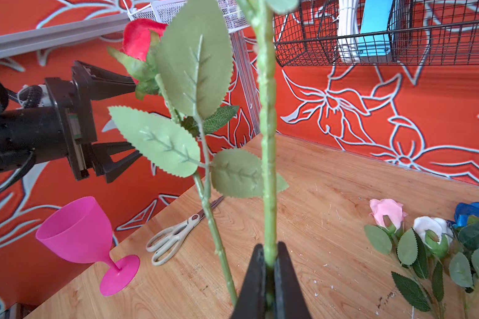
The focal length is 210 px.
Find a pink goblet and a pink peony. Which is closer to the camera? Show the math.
Pink goblet: pixel (75, 232), depth ≈ 33.2 cm
Pink peony: pixel (386, 207), depth ≈ 37.5 cm
Compare the depths: 33.2 < 37.5
Answer: pink goblet
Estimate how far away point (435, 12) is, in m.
0.36
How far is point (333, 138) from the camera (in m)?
0.64
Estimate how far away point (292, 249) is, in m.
0.40
